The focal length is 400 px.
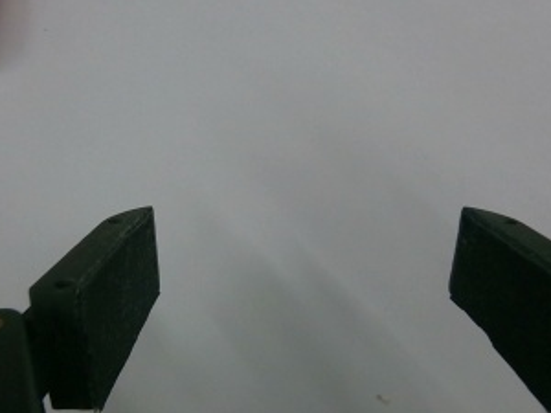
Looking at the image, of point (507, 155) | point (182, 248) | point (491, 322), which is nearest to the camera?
point (491, 322)

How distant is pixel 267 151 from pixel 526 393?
126 mm

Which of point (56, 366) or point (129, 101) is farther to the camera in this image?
point (129, 101)

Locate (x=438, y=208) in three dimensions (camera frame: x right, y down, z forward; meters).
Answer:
(0.067, 0.001, 0.165)

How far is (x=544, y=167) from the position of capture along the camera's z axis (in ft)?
0.61

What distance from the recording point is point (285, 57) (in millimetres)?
190

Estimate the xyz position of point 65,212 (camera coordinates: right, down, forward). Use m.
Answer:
(-0.072, 0.002, 0.136)

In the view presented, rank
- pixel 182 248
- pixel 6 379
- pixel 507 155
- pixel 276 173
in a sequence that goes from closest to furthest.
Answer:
1. pixel 6 379
2. pixel 182 248
3. pixel 276 173
4. pixel 507 155

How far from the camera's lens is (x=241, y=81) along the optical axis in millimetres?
178

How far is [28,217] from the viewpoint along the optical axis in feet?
0.43

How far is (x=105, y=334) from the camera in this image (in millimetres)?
70

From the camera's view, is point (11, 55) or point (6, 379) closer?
point (6, 379)

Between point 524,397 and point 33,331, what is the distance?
0.487ft

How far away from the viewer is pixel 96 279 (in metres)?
0.07

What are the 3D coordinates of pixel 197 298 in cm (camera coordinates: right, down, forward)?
(-2.6, 3.0, 13.0)

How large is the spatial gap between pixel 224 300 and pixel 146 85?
0.10 meters

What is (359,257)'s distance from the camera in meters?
0.15

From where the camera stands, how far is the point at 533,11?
0.813ft

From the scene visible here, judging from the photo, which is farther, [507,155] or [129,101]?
[507,155]

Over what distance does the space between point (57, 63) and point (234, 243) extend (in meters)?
0.11

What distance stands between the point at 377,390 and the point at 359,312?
2.5 centimetres

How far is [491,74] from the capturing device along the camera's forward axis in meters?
0.21
